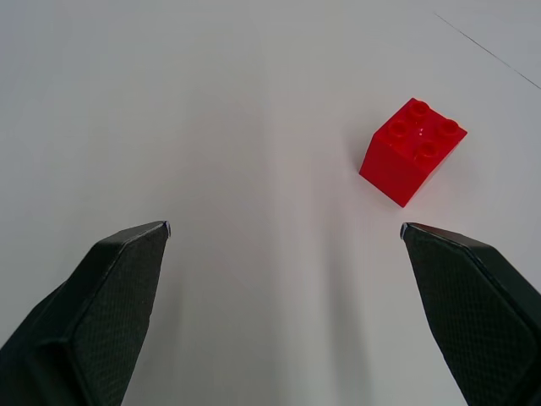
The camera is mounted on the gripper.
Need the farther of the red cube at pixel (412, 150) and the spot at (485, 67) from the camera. spot at (485, 67)
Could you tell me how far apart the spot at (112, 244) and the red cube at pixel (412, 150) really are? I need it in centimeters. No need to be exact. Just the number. 13
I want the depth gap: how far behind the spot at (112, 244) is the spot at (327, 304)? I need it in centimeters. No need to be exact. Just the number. 8
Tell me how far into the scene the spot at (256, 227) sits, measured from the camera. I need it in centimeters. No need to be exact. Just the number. 17
